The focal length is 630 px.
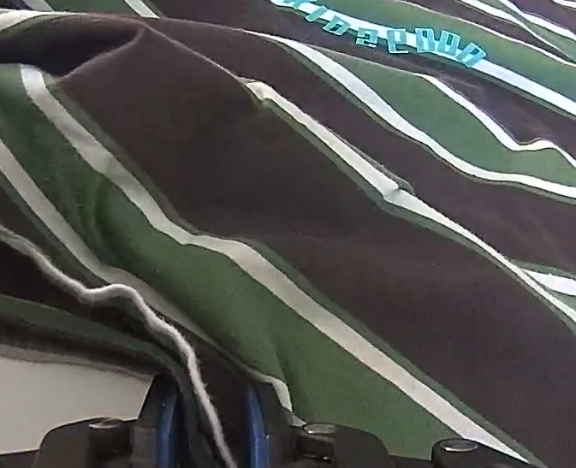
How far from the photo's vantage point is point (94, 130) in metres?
0.177

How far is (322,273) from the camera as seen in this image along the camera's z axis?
6.76 inches

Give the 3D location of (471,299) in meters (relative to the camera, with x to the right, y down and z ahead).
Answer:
(0.053, 0.018, 0.177)

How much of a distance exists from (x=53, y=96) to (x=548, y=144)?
0.212m

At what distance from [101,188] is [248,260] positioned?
1.81 inches

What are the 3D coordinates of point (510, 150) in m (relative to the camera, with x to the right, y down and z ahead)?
(0.098, -0.037, 0.268)

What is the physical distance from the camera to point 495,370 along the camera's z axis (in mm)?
172

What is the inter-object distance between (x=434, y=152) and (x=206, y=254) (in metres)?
0.124

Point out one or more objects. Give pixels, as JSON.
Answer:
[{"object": "striped T-shirt", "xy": [385, 185]}]

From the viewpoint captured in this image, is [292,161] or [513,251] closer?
[292,161]

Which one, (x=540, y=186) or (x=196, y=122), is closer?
(x=196, y=122)

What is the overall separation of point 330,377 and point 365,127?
11.7 cm

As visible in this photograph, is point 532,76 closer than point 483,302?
No

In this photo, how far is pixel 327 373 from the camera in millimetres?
160

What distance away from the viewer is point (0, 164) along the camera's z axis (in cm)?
16.7

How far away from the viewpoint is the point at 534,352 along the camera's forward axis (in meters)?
0.176

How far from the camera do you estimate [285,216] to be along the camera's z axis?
0.183 meters

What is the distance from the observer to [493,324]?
6.95 inches
